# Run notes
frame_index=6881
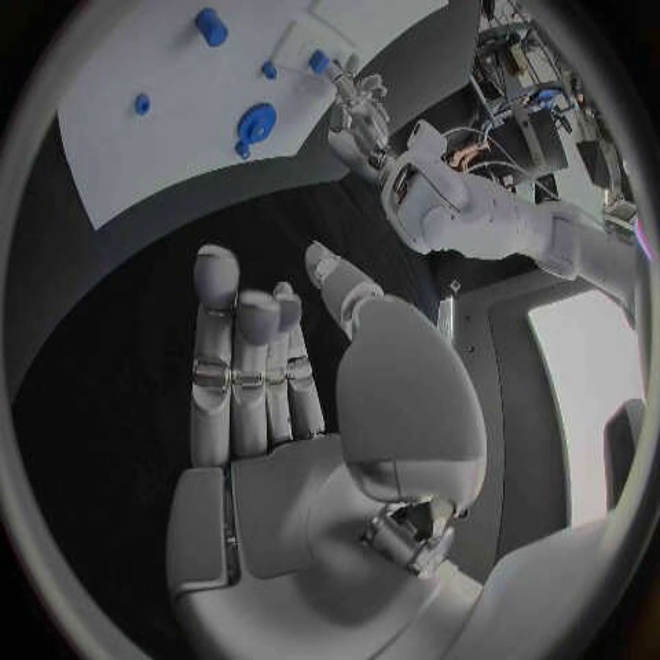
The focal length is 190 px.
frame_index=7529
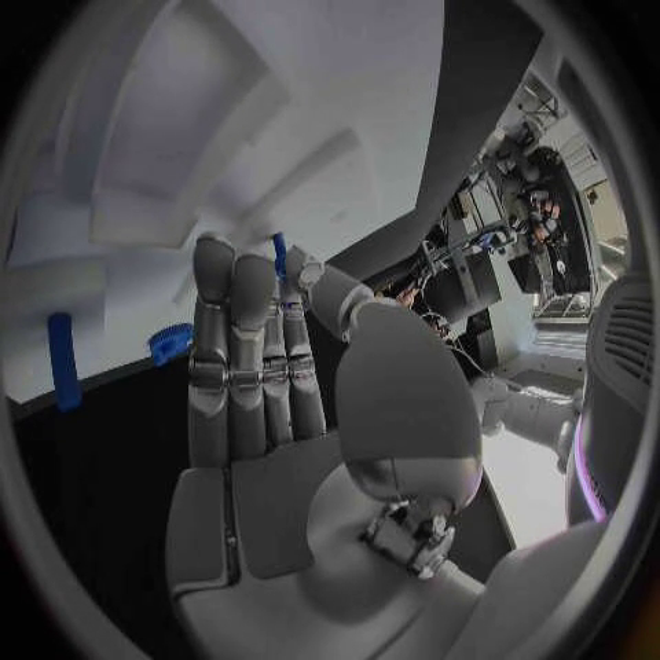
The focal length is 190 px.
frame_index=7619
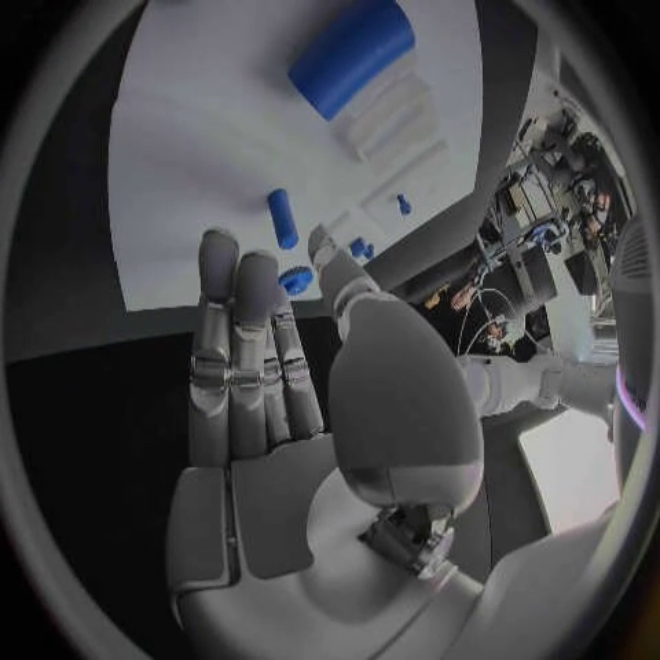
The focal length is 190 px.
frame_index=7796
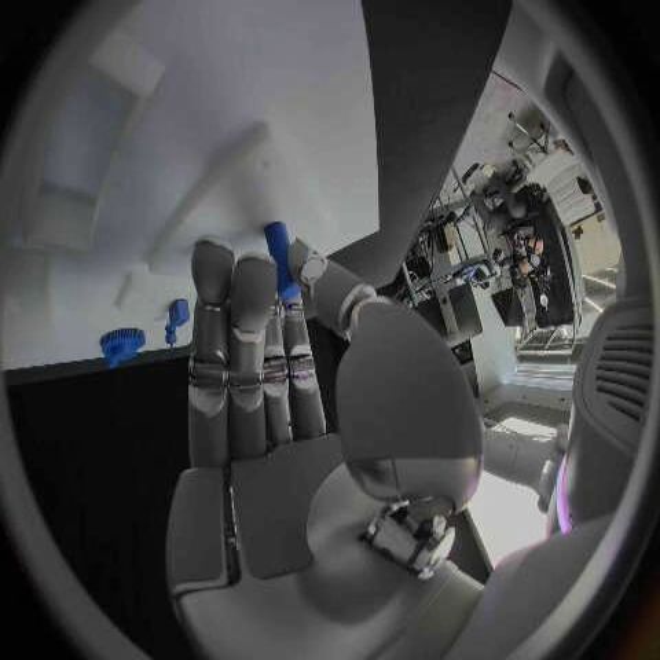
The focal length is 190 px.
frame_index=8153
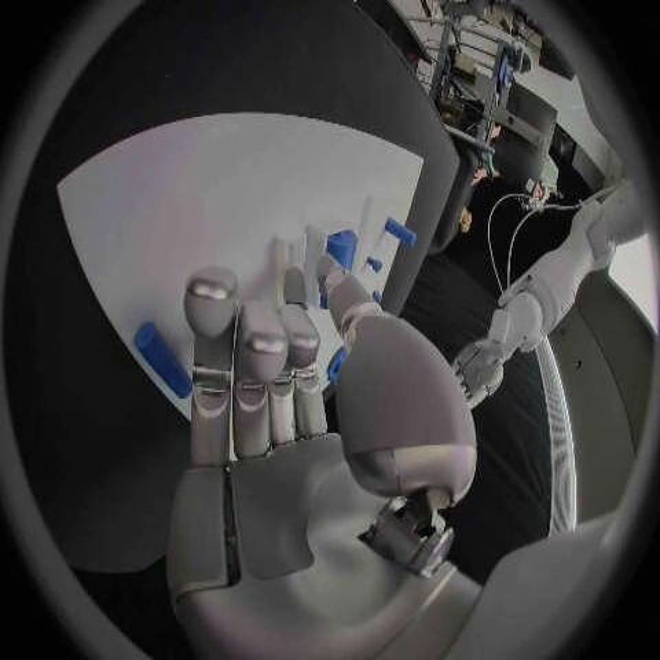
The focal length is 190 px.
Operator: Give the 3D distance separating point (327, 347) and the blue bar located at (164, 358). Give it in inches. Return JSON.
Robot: {"result_in": 9.3}
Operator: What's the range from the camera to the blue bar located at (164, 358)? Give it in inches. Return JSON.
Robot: {"result_in": 3.3}
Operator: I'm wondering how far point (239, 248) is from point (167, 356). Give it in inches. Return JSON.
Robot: {"result_in": 2.8}
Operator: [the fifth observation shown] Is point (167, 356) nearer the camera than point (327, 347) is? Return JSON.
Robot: {"result": true}
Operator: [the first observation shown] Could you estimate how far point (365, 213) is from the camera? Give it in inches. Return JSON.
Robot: {"result_in": 54.3}
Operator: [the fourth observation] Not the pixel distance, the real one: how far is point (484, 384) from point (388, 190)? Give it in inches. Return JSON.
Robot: {"result_in": 139.8}
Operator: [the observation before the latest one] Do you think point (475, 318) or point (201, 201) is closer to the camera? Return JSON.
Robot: {"result": "point (201, 201)"}
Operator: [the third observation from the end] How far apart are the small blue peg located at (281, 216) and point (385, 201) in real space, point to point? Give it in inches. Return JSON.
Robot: {"result_in": 5.3}
